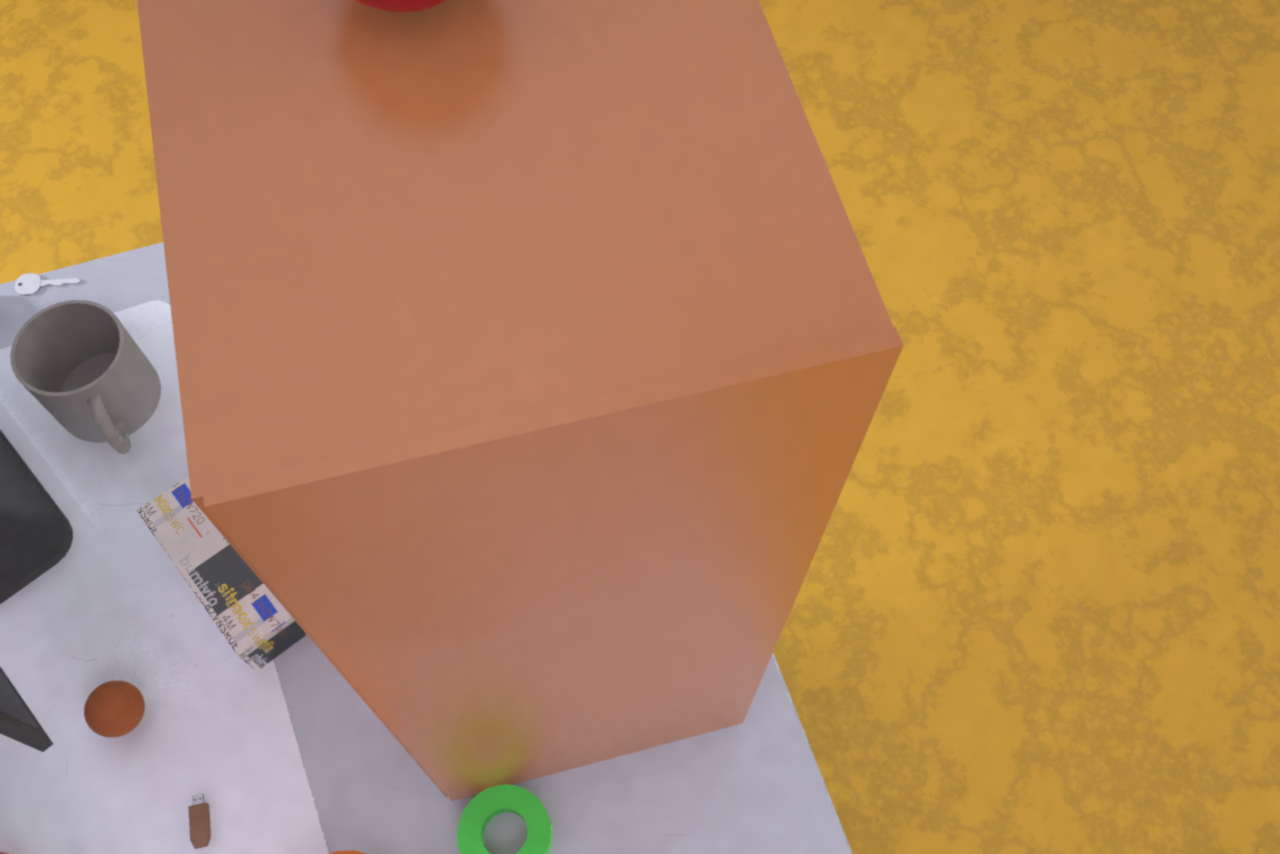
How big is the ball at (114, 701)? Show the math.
True span ≈ 3.9 cm
Edge pixels: (114, 680), (114, 737)
Span in pixels = 737 - 680 = 57 px
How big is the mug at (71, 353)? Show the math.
True span ≈ 11.5 cm
Edge pixels: (33, 315), (143, 424)
Span in pixels = √((143 - 33)² + (424 - 315)²) = 155 px
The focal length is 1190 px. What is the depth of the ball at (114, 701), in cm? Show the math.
Distance = focal length · true span / span in pixels = 1190 · 3.9 / 57 = 81.4 cm
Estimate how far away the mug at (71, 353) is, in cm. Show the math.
Distance = focal length · true span / span in pixels = 1190 · 11.5 / 155 = 88.3 cm
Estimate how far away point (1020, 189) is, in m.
1.863
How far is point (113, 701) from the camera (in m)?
0.829
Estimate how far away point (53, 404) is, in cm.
89.9
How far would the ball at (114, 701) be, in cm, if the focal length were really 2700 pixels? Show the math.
Distance = focal length · true span / span in pixels = 2700 · 3.9 / 57 = 184.7 cm
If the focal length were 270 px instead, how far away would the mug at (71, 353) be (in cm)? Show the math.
Distance = focal length · true span / span in pixels = 270 · 11.5 / 155 = 20.0 cm
